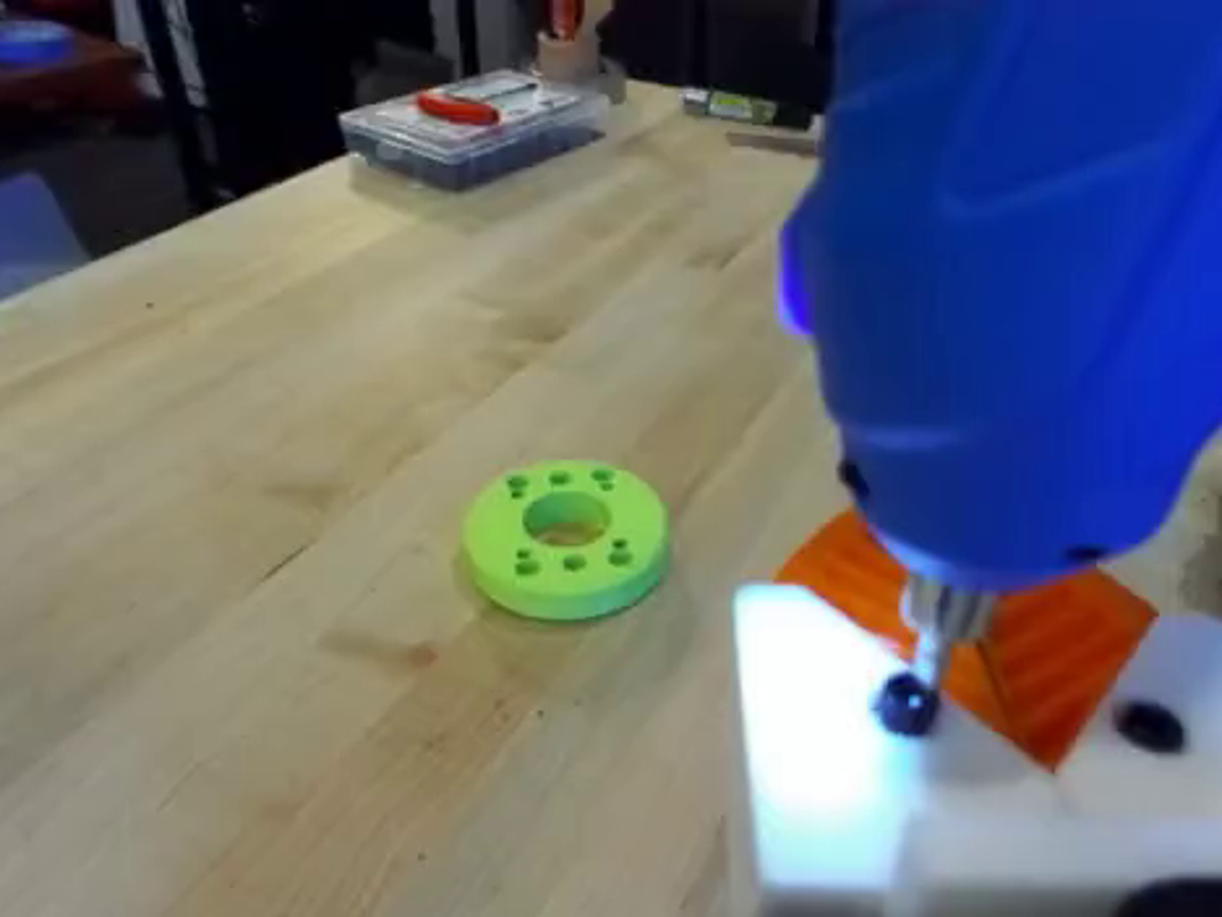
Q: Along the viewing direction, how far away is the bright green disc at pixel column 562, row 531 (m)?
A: About 0.434 m.
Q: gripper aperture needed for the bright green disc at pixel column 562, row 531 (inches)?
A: About 3.4 in.
